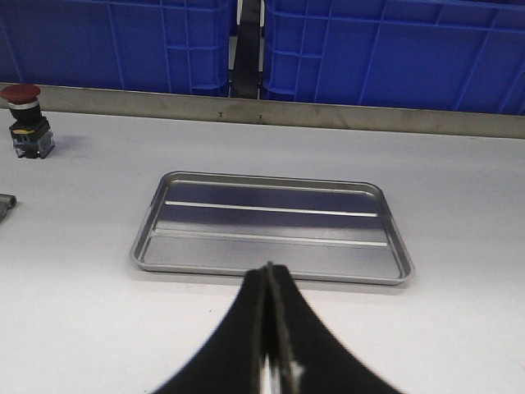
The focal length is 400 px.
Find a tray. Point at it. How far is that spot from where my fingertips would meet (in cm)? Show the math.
Where the fingertips would meet: pixel (270, 298), depth ≈ 11.7 cm
Tray: pixel (210, 223), depth ≈ 38.5 cm
Ahead = object depth − fingertip depth = 38.5 − 11.7 = 26.8 cm
Right of the fingertips ≈ -5.0 cm
Down from the fingertips ≈ 0.2 cm
Distance = √(ahead² + right² + down²) = √(26.8² + (-5.0)² + 0.2²) = 27.3 cm
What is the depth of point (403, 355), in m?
0.284
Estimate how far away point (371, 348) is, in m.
0.286
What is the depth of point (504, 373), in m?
0.276
